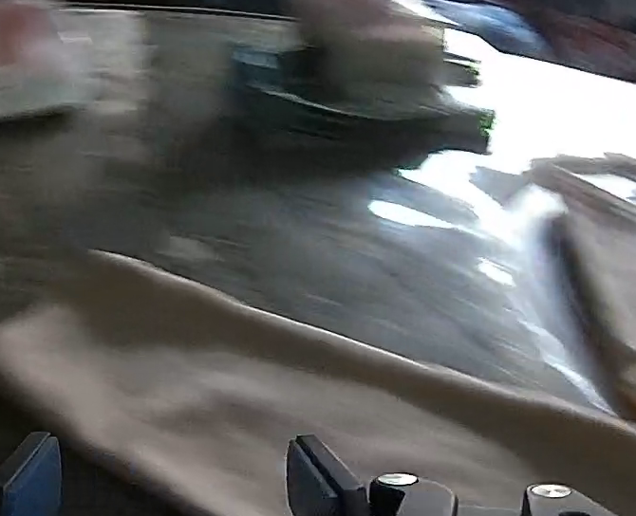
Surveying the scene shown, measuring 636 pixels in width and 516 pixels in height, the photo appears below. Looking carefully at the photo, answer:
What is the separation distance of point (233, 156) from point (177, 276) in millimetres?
111

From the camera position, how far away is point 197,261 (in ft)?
0.94

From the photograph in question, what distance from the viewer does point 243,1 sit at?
4.275ft

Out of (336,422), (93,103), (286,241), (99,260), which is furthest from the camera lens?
(93,103)

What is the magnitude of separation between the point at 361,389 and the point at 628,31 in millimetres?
2007

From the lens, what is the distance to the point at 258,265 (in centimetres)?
29.0

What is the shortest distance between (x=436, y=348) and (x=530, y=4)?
6.225 feet

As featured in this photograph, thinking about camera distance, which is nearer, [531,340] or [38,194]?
[531,340]

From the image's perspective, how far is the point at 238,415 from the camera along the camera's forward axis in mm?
214

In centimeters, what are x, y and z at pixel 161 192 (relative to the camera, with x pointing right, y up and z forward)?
(-7.4, 3.2, 32.9)

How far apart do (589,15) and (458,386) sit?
1.96 meters

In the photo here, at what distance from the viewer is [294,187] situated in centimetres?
34.9

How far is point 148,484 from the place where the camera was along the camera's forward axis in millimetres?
189

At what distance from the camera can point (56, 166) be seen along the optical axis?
1.106ft

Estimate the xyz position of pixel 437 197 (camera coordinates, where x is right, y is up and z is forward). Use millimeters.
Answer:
(62, 31, 360)

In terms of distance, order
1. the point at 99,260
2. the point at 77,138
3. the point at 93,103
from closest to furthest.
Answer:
the point at 99,260 → the point at 77,138 → the point at 93,103

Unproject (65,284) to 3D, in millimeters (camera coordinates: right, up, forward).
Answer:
(-95, -10, 254)

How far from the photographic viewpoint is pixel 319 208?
336 mm

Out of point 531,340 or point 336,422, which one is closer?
point 336,422

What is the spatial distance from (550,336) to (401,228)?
8.8 cm

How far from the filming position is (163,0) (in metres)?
2.13

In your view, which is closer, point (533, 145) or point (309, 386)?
point (309, 386)

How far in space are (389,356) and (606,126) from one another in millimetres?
351
